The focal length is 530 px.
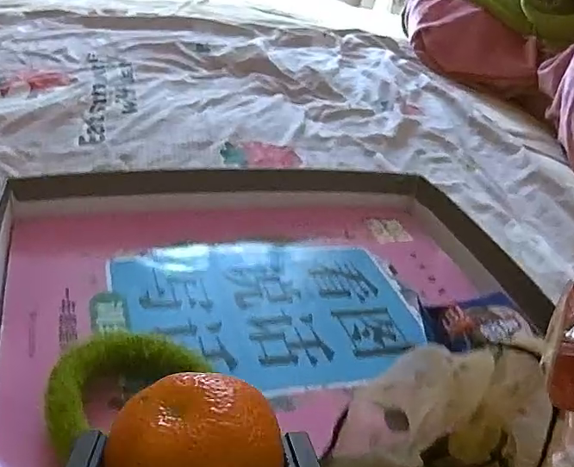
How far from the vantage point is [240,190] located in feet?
1.206

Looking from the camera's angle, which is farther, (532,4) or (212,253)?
(532,4)

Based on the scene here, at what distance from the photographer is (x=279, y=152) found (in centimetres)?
48.0

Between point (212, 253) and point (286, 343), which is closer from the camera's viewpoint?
point (286, 343)

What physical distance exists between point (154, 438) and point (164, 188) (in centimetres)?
26.7

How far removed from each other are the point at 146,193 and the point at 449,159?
1.132ft

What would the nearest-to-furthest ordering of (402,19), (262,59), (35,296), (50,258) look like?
(35,296)
(50,258)
(262,59)
(402,19)

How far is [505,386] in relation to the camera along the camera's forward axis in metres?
0.169

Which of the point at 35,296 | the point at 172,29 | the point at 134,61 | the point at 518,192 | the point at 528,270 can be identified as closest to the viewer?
the point at 35,296

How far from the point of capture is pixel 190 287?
0.288m

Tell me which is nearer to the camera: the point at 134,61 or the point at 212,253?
the point at 212,253

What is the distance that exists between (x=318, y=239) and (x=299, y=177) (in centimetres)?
5.1

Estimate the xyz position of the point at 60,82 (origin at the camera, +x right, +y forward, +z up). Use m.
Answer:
(-0.236, 0.522, 0.170)

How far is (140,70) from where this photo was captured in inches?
23.27

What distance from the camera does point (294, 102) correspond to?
1.985ft

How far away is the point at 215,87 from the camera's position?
591mm

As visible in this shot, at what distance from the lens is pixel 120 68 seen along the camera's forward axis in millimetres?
585

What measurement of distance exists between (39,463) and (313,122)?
46.4 cm

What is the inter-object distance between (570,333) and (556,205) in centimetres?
43.3

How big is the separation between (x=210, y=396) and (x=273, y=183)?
0.279 m

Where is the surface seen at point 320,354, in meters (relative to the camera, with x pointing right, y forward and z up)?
(0.017, 0.260, -0.060)

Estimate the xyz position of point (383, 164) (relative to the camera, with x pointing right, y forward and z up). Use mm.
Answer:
(94, 507, 68)

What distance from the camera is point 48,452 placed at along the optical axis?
7.00 inches
